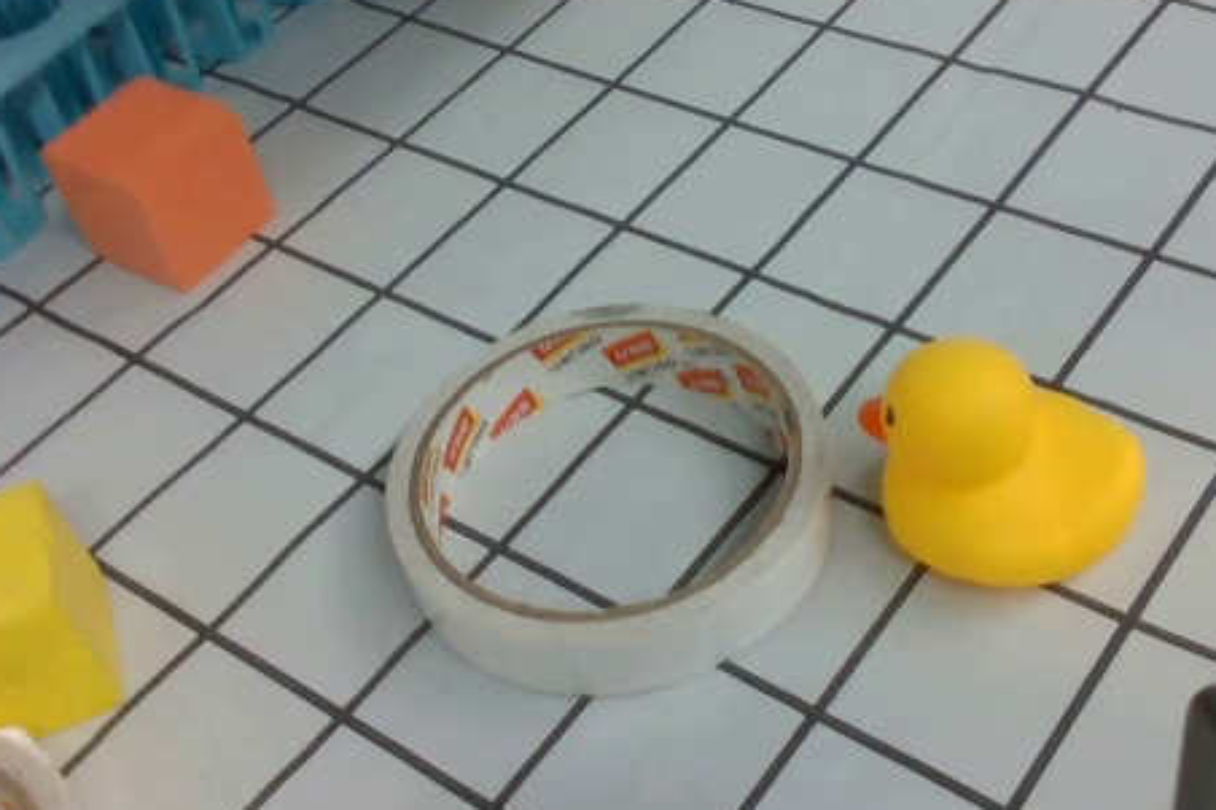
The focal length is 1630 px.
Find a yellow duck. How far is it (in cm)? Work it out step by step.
Position in the image: (1010, 480)
Opposite edges: (874, 399), (1110, 550)
Size in pixels = √((1110 - 874)² + (550 - 399)²) = 280 px
True size ≈ 5.3 cm
Depth = focal length × true size / size in pixels = 1630 × 5.3 / 280 = 30.9 cm
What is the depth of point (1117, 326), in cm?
36.9
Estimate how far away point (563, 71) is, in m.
0.47
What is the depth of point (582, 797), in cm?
30.0
